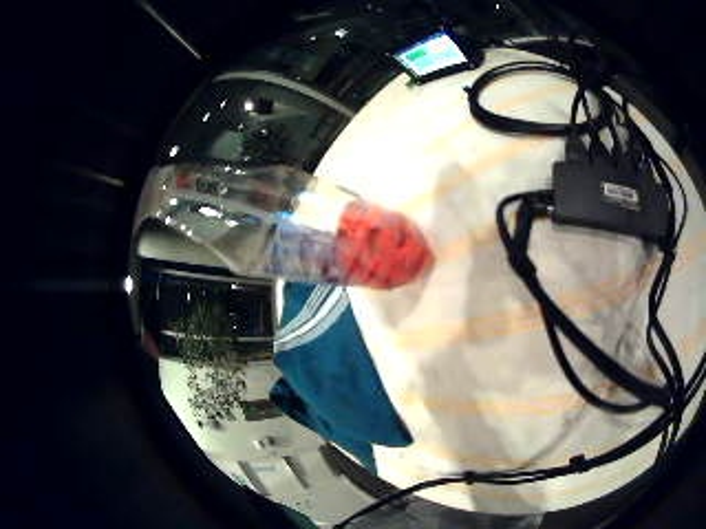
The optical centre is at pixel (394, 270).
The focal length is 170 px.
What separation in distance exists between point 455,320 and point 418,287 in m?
0.047

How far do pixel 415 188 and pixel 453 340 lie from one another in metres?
0.153

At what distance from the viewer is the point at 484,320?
111mm

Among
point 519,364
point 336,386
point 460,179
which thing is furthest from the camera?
point 336,386

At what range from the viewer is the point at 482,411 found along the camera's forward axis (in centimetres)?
9.5

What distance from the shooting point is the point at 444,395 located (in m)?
0.121

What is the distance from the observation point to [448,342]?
0.420ft

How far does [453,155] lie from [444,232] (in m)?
0.083

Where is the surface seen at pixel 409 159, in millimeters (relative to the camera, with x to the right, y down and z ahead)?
(17, -132, 175)

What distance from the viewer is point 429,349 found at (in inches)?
5.53

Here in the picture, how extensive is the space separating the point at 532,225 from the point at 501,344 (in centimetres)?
8.6

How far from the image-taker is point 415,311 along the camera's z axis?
0.155 meters

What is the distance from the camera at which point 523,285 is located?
3.73 inches

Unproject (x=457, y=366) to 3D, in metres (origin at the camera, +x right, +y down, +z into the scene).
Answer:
(0.051, 0.079, 0.119)

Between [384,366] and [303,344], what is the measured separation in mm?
174

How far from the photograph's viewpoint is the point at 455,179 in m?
0.138

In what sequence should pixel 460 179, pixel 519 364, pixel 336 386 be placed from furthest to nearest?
pixel 336 386 → pixel 460 179 → pixel 519 364

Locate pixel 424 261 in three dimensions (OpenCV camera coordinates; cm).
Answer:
(2.6, -0.8, 14.4)

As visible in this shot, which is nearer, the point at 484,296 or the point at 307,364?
the point at 484,296

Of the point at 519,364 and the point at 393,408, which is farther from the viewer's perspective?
the point at 393,408

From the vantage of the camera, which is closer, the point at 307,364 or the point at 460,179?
the point at 460,179

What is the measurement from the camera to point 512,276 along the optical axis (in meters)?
0.100

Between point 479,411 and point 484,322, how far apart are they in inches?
2.98
